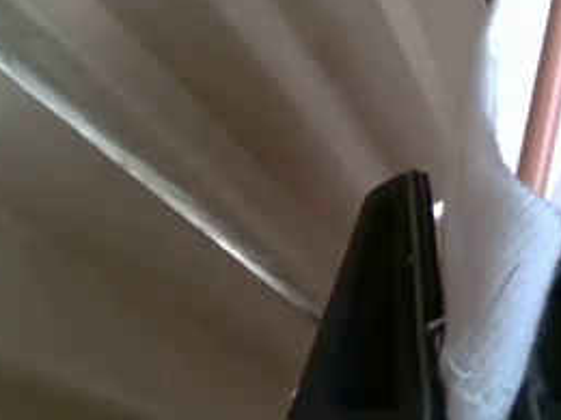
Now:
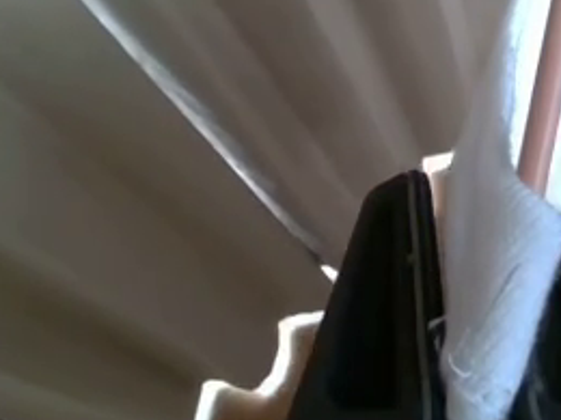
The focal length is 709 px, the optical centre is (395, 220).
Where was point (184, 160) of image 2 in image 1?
[177, 250]
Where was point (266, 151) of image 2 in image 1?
[257, 230]
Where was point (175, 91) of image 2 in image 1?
[161, 187]
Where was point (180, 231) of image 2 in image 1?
[182, 318]
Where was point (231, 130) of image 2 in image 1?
[220, 215]
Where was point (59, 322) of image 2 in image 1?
out of view
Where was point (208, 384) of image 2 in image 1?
out of view
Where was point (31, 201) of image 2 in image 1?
[31, 311]
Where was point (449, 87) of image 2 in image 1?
[431, 141]
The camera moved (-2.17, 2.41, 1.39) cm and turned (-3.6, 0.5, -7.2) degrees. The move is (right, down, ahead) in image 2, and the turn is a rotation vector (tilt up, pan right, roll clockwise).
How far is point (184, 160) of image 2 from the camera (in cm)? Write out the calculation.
In image 1: (177, 250)
Lens distortion: small
Corrected for the turn = (177, 250) rotated by (3.6, -0.5, 7.2) degrees = (171, 178)
Disparity in y = 178 - 160 = 18 px
Pixels from centre = 178 - 220 = -42 px
Depth = (focal length * move down - pixels from centre * move ahead) / disparity = (709 * 2.41 - (-42) * 1.39) / 18 = (1708.69 - (-58.38)) / 18 = 1767.07 / 18 = 98.2 cm
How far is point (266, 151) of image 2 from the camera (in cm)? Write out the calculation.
In image 1: (257, 230)
Lens distortion: small
Corrected for the turn = (257, 230) rotated by (3.6, -0.5, 7.2) degrees = (253, 168)
Disparity in y = 168 - 151 = 17 px
Pixels from centre = 168 - 220 = -52 px
Depth = (focal length * move down - pixels from centre * move ahead) / disparity = (709 * 2.41 - (-52) * 1.39) / 17 = (1708.69 - (-72.28)) / 17 = 1780.97 / 17 = 104.8 cm
